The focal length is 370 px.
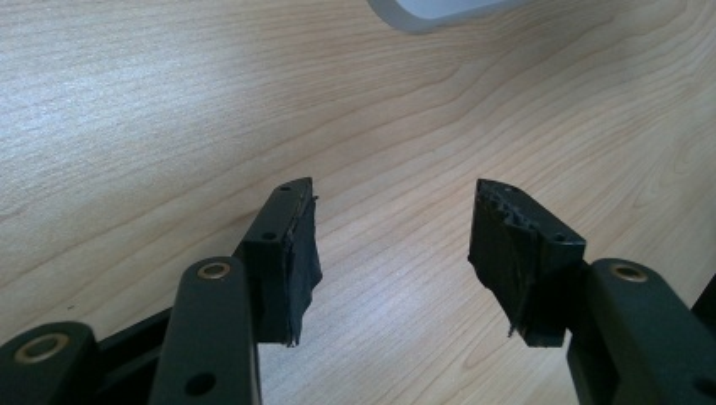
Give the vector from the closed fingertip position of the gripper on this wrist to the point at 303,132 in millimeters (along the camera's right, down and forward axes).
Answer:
(-29, -32, 14)

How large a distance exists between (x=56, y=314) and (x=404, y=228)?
114mm

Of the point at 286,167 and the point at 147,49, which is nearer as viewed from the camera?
the point at 147,49

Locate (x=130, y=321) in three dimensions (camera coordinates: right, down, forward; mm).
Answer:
(-63, 33, 101)

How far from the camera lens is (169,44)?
0.105 meters

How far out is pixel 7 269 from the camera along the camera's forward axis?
0.088m

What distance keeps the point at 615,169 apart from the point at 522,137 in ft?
0.332

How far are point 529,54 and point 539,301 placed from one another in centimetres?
16.3

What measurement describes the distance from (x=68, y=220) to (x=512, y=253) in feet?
0.359

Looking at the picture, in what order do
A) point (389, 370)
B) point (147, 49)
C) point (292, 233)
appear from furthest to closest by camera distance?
point (389, 370) > point (147, 49) > point (292, 233)

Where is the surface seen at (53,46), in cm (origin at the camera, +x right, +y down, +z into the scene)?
(-7.6, -3.9, 9.1)

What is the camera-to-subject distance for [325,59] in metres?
0.131

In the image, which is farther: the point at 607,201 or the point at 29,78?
the point at 607,201

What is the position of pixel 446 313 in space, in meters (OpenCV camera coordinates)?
(0.040, 0.050, 0.165)

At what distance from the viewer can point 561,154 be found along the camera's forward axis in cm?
21.1

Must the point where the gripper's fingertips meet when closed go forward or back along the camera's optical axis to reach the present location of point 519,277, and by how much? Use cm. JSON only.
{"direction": "back", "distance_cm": 3.5}

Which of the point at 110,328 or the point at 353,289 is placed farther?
the point at 353,289

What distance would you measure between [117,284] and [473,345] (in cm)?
15.0

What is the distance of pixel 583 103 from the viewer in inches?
8.73

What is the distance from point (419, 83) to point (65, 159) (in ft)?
0.408

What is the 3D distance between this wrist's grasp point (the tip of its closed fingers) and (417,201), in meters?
0.045

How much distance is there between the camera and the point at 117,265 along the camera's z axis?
0.325ft

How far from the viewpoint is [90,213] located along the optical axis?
9.6cm

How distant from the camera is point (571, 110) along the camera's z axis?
215 mm

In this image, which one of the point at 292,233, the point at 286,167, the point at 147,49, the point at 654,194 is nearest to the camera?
the point at 292,233

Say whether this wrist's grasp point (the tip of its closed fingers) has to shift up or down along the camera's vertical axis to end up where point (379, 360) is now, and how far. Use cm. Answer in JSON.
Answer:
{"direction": "down", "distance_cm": 5.5}

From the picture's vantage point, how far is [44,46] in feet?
0.296
